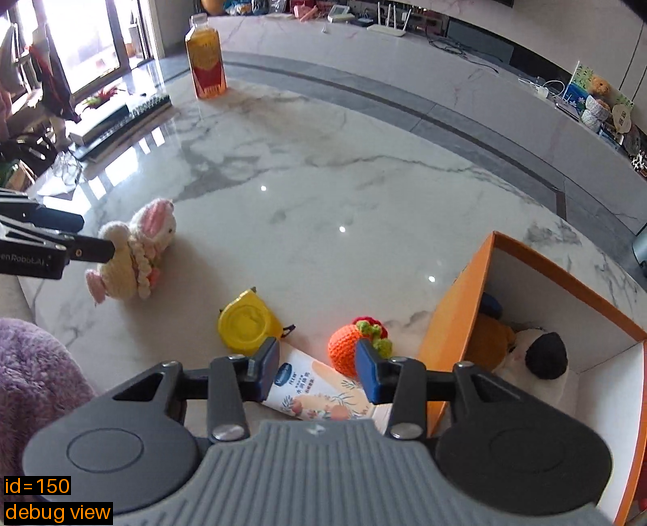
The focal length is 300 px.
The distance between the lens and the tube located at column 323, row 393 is 22.4 cm.
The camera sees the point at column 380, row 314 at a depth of 28.2 cm.
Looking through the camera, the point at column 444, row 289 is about 29.9 cm away.
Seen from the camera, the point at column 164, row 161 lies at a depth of 39.9 cm.
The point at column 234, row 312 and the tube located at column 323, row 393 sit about 10.2 cm from each other.
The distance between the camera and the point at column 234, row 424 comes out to 5.9 cm.
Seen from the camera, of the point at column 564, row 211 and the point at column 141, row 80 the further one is the point at column 141, row 80.
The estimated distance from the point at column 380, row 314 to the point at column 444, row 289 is 7.8 cm.
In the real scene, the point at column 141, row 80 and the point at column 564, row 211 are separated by 273.6 cm, point to point.
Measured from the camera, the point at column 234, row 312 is 25.5 cm away.
